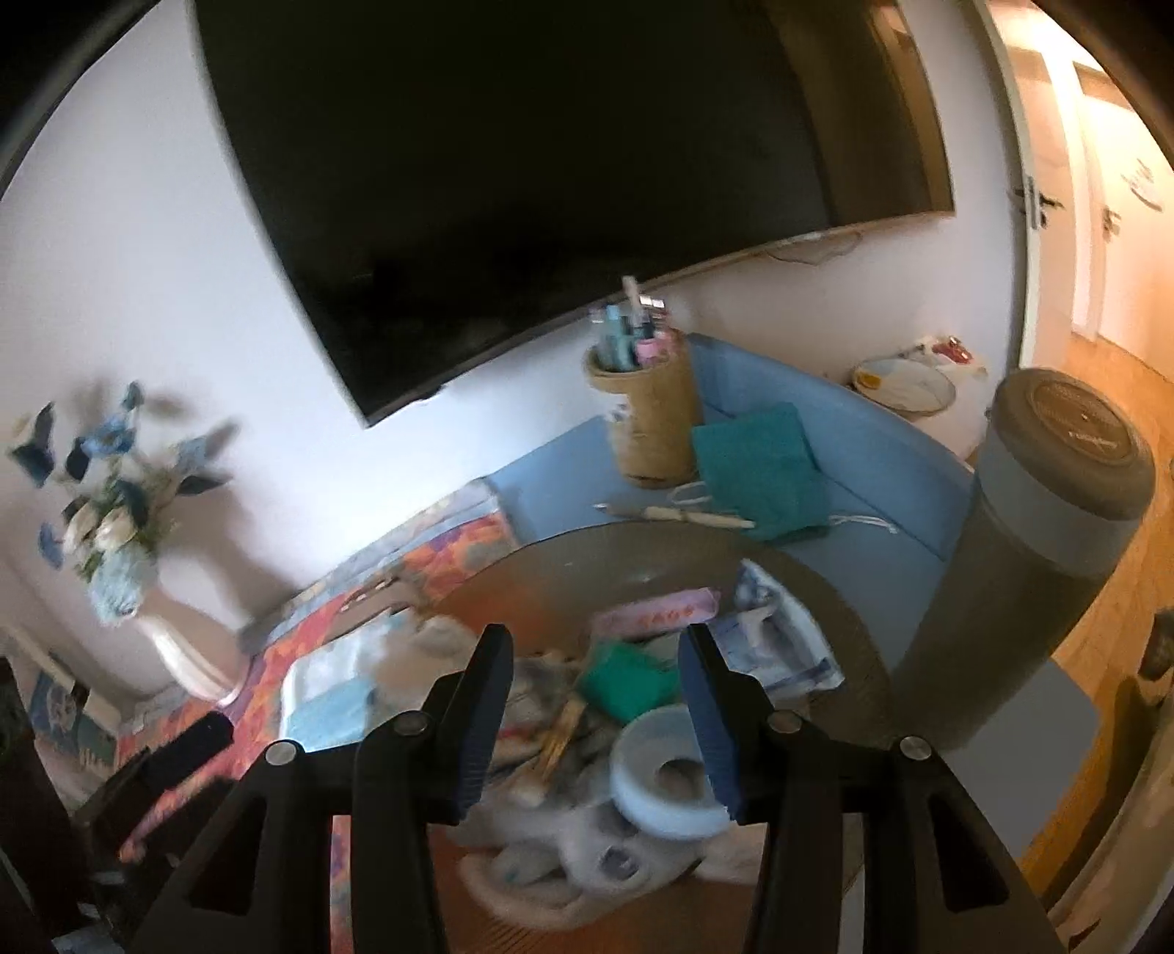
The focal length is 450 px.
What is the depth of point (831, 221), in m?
0.40
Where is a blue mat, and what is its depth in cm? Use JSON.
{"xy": [844, 470], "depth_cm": 33.7}
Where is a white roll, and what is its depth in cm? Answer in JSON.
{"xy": [665, 778], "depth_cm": 16.7}
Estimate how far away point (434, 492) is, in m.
0.50
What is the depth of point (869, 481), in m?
0.32
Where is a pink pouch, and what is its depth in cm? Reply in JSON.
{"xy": [654, 613], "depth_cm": 25.4}
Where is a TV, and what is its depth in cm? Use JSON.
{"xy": [551, 184], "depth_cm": 28.4}
